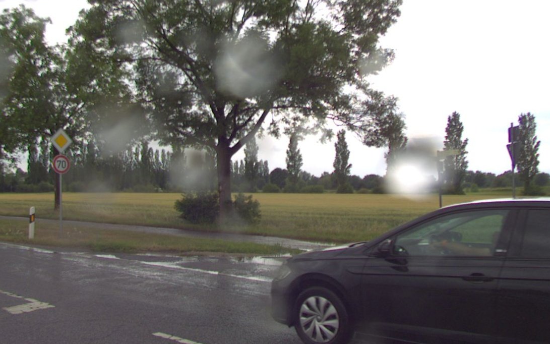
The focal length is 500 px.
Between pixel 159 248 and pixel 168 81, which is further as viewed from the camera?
pixel 168 81

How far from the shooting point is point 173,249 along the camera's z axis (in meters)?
12.9

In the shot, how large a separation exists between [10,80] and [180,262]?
2224 cm

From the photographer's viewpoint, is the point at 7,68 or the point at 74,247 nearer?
the point at 74,247

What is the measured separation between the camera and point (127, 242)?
15019 mm

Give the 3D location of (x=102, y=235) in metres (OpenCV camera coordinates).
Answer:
(-6.08, 2.17, 17.29)

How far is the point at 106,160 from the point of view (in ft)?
81.7

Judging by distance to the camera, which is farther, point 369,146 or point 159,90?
point 159,90

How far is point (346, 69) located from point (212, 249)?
23.2 ft

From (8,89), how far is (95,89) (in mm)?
8071

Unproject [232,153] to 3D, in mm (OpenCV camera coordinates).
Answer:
(-1851, -767, 21556)

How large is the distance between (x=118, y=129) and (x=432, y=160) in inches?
777

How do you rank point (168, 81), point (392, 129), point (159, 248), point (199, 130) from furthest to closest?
point (168, 81)
point (199, 130)
point (392, 129)
point (159, 248)

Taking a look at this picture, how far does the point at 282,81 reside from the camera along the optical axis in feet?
54.9

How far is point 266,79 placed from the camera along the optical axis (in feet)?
54.5

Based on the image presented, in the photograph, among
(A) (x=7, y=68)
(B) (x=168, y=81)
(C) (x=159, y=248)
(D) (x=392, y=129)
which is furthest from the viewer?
(A) (x=7, y=68)

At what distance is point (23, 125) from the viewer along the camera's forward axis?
25.1 meters

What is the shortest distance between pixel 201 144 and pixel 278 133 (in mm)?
6465

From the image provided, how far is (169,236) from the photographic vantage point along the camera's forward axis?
1702 cm

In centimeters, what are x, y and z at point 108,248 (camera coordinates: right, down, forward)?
(-446, 200, 1316)

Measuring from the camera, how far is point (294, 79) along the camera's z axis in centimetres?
1634

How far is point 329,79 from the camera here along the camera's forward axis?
15.6 meters

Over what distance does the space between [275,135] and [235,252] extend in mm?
14482
